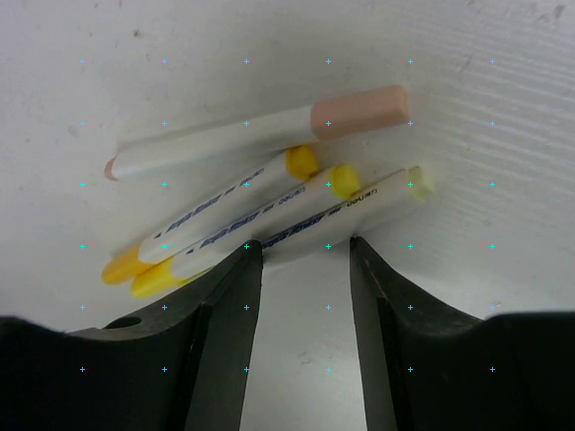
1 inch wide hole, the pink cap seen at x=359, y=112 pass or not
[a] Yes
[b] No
[a]
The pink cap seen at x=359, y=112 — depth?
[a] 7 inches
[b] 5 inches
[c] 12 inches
[b]
